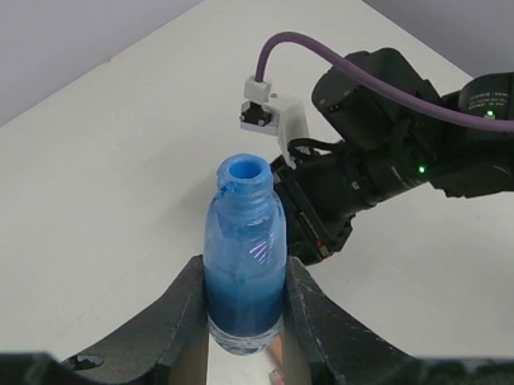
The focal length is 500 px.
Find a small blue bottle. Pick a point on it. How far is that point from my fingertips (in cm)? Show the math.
Where the fingertips would meet: at (247, 267), depth: about 14.9 cm
Small blue bottle: at (244, 231), depth: about 10.6 cm
Forward = object depth - fingertip depth = 10.6 - 14.9 = -4.3 cm
Right of the fingertips: about 0.0 cm
Down from the fingertips: about -1.3 cm
Total distance = sqrt(forward^2 + right^2 + down^2) = sqrt((-4.3)^2 + 0.0^2 + (-1.3)^2) = 4.5 cm
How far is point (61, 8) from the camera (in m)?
0.564
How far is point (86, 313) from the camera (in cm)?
52.1
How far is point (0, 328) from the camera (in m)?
0.502
